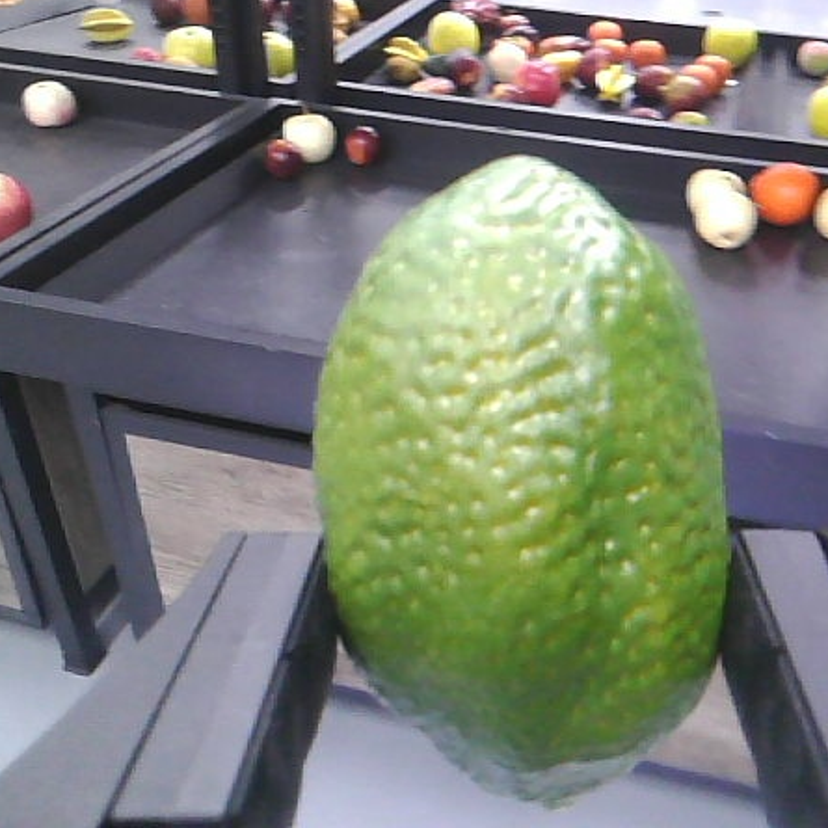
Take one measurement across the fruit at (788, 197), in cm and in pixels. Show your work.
Actual span ≈ 9.0 cm
Endpoints: (777, 165), (796, 221)
Apparent span = sqrt((796 - 777)^2 + (221 - 165)^2) = 59 px
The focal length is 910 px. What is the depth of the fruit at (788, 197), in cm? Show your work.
Depth = focal length * actual span / apparent span = 910 * 9.0 / 59 = 138.8 cm
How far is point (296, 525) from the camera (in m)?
1.18
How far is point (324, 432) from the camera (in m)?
0.12
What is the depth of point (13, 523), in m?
1.36
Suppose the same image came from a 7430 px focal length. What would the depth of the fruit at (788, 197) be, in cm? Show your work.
Depth = focal length * actual span / apparent span = 7430 * 9.0 / 59 = 1133.4 cm
